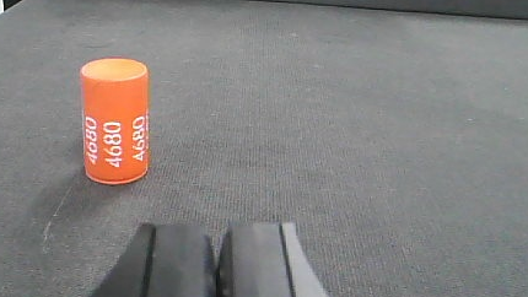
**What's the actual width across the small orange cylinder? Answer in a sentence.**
It measures about 4.3 centimeters.

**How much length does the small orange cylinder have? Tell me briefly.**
8.7 centimeters or so.

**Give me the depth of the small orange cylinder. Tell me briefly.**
Maybe 39.3 centimeters.

